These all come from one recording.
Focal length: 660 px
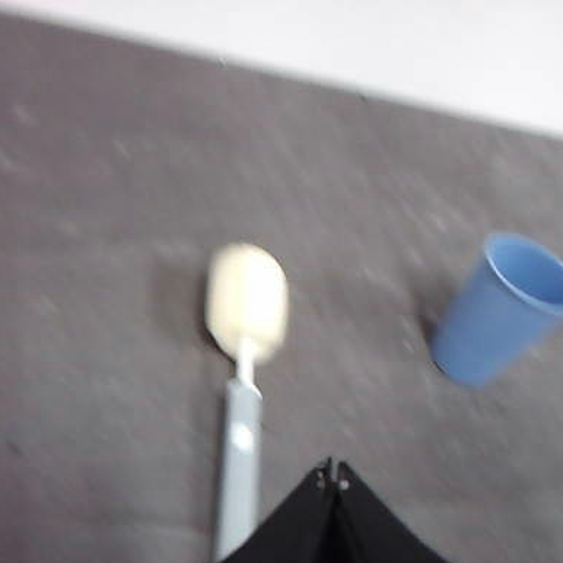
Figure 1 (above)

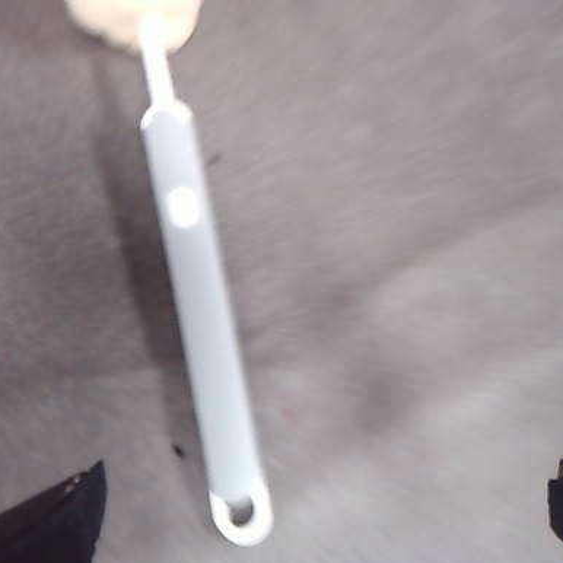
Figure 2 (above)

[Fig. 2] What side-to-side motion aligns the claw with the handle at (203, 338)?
Left: 4.9 cm

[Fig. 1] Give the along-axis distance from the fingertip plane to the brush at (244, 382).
27.8 cm

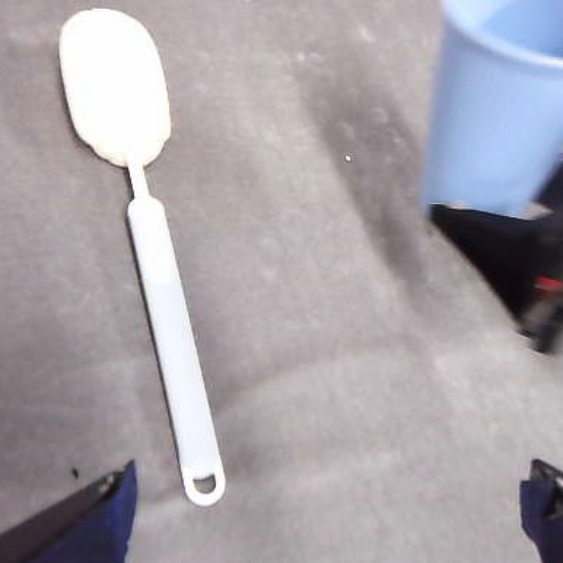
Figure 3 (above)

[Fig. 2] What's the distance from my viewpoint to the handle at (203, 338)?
25.0 cm

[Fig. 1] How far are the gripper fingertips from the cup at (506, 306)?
36.5 cm

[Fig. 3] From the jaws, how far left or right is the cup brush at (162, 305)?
Left: 8.7 cm

